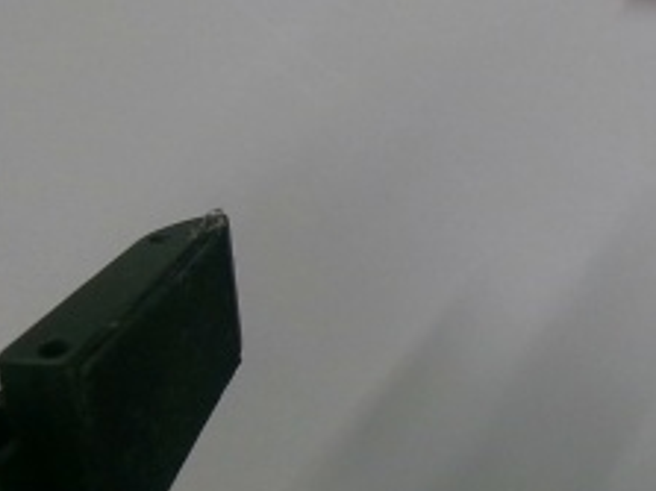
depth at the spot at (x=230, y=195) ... 17.8cm
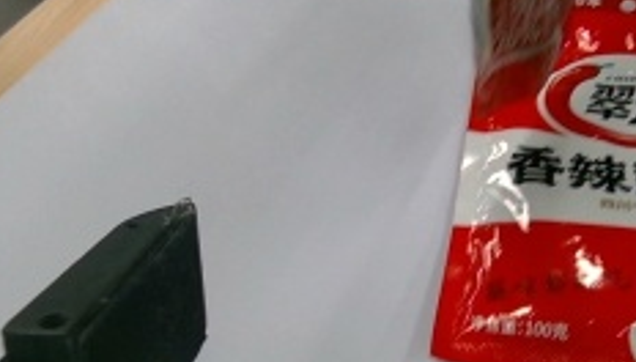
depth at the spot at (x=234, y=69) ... 36.9cm
